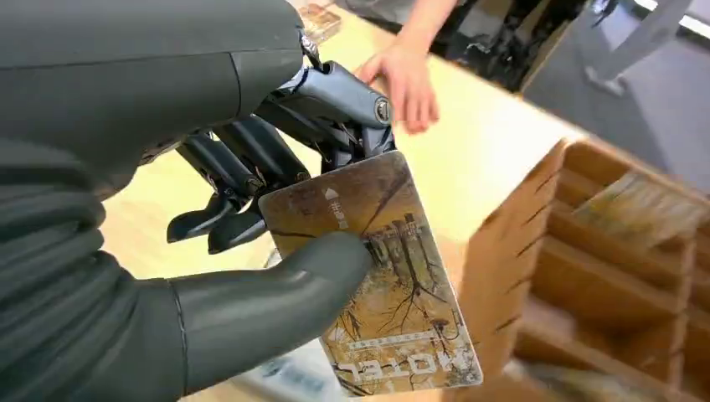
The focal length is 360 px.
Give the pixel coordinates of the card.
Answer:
[393, 293]

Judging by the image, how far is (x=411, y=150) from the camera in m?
0.401
